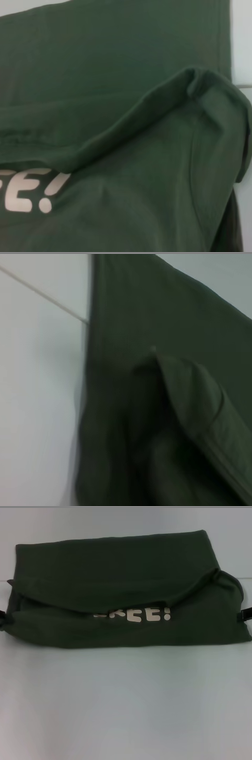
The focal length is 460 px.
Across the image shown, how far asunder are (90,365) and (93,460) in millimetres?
70

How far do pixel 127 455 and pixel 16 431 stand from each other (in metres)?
0.07

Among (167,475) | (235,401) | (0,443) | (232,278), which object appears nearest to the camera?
(0,443)

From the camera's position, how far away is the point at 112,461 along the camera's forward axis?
265 mm

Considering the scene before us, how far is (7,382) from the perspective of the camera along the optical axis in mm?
254

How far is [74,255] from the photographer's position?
36.5cm

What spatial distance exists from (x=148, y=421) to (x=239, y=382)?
0.15 m

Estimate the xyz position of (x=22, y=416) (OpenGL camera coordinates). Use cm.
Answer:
(-5.5, -1.9, -24.8)

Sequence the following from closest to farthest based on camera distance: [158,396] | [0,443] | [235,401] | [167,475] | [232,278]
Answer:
[0,443] → [167,475] → [158,396] → [235,401] → [232,278]

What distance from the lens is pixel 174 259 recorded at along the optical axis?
481mm

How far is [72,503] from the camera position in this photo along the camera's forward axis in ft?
0.78

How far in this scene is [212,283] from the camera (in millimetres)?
514

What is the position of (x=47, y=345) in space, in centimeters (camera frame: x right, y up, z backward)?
(-4.9, 2.1, -28.9)

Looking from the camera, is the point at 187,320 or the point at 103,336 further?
the point at 187,320

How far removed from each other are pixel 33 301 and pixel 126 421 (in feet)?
0.33

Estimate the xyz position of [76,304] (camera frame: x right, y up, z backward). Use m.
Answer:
(-0.035, 0.054, -0.331)

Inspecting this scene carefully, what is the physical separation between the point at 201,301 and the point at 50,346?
0.720 feet

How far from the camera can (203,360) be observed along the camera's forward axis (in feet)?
1.32

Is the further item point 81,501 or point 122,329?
point 122,329

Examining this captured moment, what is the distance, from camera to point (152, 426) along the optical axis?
0.998 feet

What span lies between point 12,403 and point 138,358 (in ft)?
0.39

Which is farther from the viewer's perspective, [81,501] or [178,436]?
[178,436]

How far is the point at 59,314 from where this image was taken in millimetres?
314
